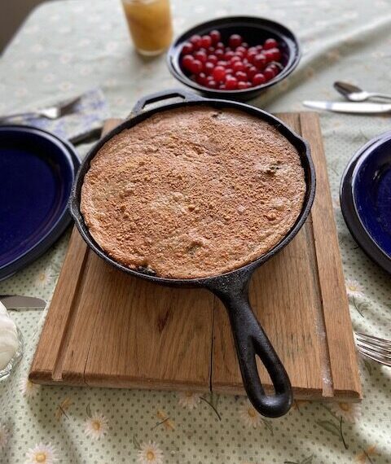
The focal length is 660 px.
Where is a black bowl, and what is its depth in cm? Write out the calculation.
Pixel: (252, 37)
Edge pixels: (167, 62), (297, 42)
Span in the image = sqrt((297 - 167)^2 + (62 - 42)^2) = 132 px
Real span ≈ 21.4 cm
Depth = focal length * real span / span in the image = 660 * 21.4 / 132 = 107.0 cm
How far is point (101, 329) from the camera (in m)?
0.78
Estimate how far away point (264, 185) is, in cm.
82.4
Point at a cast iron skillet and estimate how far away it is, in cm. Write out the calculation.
Pixel: (230, 279)
Edge pixels: (157, 94), (282, 413)
Span in the image = sqrt((282 - 157)^2 + (413 - 94)^2) = 343 px
Real span ≈ 35.6 cm
Depth = focal length * real span / span in the image = 660 * 35.6 / 343 = 68.5 cm
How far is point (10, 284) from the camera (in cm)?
87.3
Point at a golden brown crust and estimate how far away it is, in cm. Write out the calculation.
Pixel: (193, 192)
Edge pixels: (81, 208), (302, 176)
Span in the image = sqrt((302 - 81)^2 + (208 - 176)^2) = 223 px
Real span ≈ 27.9 cm
Depth = focal length * real span / span in the image = 660 * 27.9 / 223 = 82.6 cm
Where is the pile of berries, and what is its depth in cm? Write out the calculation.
Pixel: (230, 62)
Edge pixels: (181, 59), (283, 66)
Span in the image = sqrt((283 - 181)^2 + (66 - 59)^2) = 102 px
Real span ≈ 16.1 cm
Depth = focal length * real span / span in the image = 660 * 16.1 / 102 = 104.2 cm
